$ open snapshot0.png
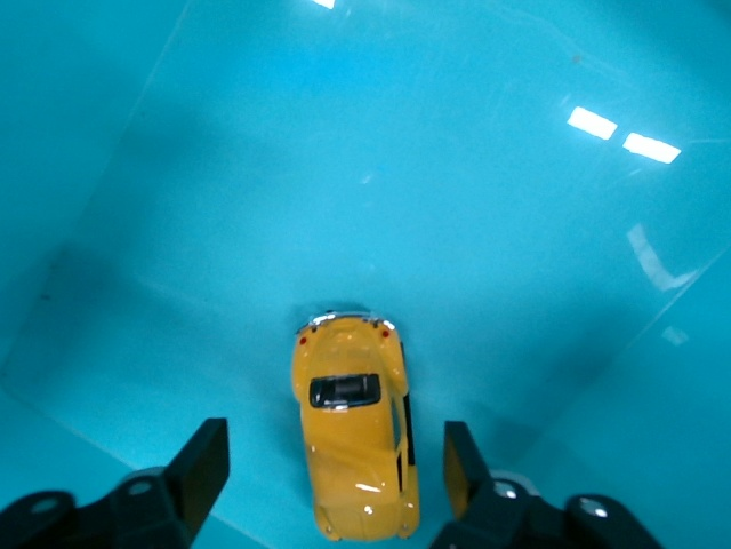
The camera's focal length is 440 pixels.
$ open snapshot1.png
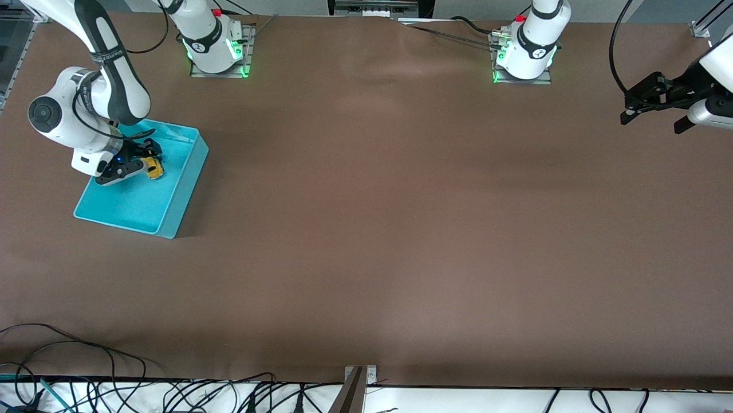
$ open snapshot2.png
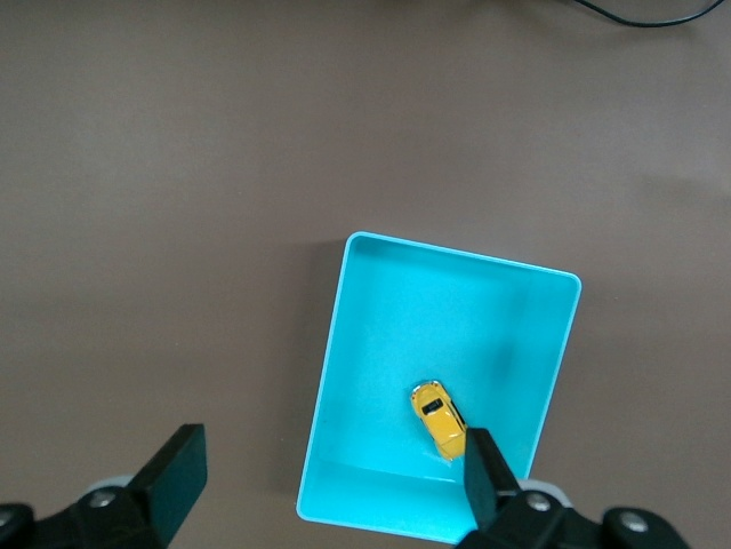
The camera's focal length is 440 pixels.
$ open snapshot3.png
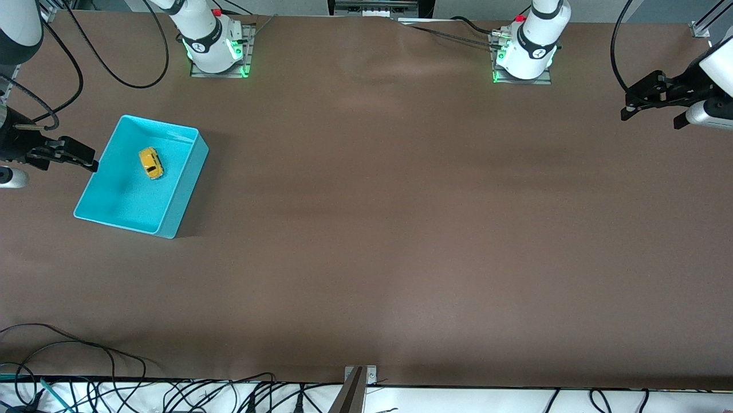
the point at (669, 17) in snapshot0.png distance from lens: 0.15 m.
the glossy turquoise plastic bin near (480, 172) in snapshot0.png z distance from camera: 0.17 m.
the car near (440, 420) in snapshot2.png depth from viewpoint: 0.53 m.
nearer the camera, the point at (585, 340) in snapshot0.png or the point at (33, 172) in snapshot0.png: The point at (33, 172) in snapshot0.png.
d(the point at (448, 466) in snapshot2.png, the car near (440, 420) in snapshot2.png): 0.09 m.
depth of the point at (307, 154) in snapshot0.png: 0.17 m.
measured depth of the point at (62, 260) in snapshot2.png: 0.53 m.
